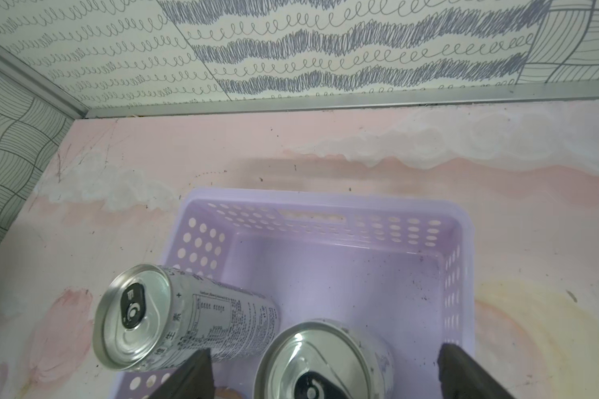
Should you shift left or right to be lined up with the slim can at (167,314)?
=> Left
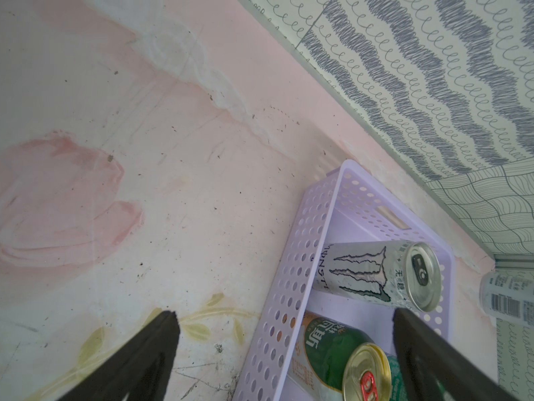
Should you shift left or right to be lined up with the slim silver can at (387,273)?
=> Right
